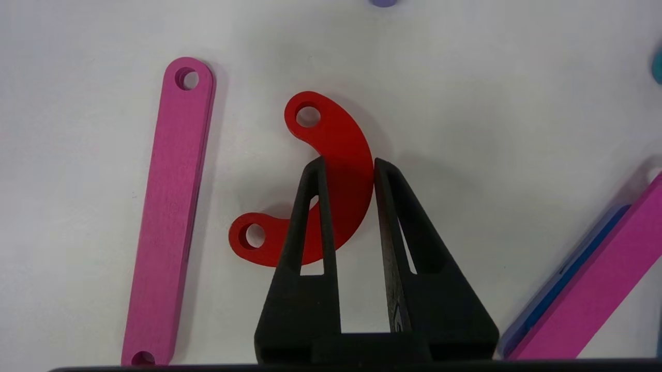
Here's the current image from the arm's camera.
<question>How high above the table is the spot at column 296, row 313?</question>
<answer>6.7 cm</answer>
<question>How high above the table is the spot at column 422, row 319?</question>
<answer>7.0 cm</answer>
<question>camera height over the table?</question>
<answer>13.7 cm</answer>
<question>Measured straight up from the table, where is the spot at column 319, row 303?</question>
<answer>6.5 cm</answer>
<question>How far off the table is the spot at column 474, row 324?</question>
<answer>7.2 cm</answer>
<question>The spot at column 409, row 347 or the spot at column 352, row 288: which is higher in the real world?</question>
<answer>the spot at column 409, row 347</answer>
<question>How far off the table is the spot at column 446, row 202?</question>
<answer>0.0 cm</answer>
